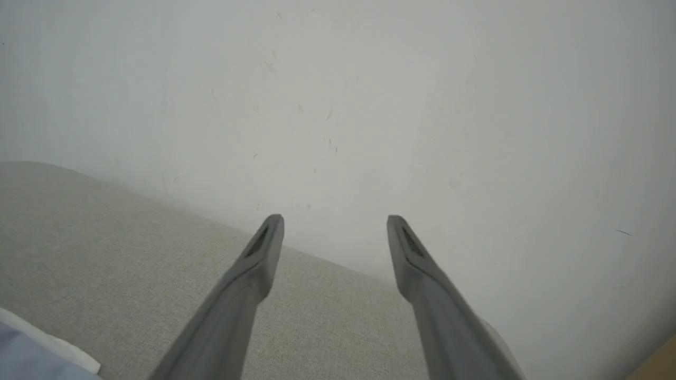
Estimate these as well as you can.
- Range to the point at column 412, row 177? Use centimeters. A rough figure will do.
- It's about 54cm away.
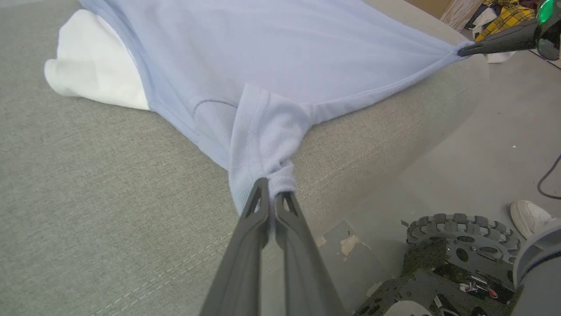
- Range to the point at column 425, row 116? Use centimeters. A rough figure will do.
- It's about 30cm away.
